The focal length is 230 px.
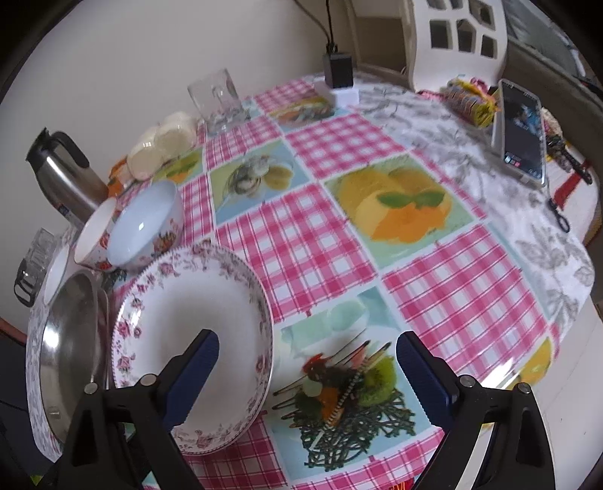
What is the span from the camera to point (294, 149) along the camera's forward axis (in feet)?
0.903

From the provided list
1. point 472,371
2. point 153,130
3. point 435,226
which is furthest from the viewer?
point 153,130

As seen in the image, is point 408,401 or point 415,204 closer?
point 408,401

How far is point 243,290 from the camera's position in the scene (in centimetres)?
17.9

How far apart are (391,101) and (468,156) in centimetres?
18.4

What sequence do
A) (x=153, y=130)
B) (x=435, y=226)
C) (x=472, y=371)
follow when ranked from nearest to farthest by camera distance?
(x=472, y=371) → (x=435, y=226) → (x=153, y=130)

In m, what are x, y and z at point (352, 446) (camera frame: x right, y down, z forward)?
(0.031, 0.119, 0.117)

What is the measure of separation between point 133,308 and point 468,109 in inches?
21.58

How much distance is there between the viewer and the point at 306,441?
125mm

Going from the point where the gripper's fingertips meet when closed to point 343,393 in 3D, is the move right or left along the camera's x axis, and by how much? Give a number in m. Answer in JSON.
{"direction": "right", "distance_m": 0.024}

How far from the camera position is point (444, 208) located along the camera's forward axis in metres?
0.189

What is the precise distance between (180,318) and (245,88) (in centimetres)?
56.0

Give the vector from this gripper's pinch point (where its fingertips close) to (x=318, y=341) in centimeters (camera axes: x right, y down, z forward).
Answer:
(0.8, 1.8, 3.1)

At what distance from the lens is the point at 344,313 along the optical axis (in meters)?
0.166

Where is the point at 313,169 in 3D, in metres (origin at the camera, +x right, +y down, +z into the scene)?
(0.009, -0.110, 0.248)

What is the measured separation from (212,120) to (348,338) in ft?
1.401

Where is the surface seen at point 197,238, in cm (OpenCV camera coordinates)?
(-12.1, -3.0, 23.7)

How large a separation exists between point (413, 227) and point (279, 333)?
144 mm

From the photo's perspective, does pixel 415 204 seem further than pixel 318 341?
Yes

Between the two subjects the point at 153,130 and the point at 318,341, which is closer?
the point at 318,341

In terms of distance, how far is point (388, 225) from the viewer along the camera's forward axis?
193 millimetres

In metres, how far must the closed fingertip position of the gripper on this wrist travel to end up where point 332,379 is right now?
0.047

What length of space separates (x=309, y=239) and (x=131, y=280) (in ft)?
0.763

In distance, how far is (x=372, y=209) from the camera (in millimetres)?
205

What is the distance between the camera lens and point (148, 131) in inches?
13.22

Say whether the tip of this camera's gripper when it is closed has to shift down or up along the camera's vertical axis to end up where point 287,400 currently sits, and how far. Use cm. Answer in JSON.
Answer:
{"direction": "down", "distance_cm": 5.8}

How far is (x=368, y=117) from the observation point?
28.7 centimetres
